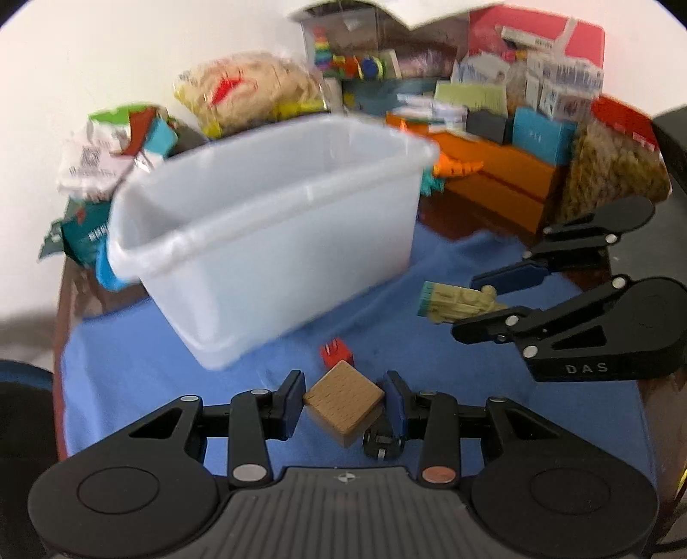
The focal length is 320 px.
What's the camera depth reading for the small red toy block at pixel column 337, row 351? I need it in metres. ~0.249m
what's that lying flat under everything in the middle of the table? a blue cloth
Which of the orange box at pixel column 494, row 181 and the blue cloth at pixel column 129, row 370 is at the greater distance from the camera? the orange box
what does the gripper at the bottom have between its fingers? a light brown wooden cube
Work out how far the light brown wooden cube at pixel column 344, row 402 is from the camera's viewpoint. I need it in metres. ~0.135m
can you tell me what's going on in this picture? two black robot grippers are working over a table with a big white plastic bin and a few small objects on a blue cloth, with packets and boxes piled up behind.
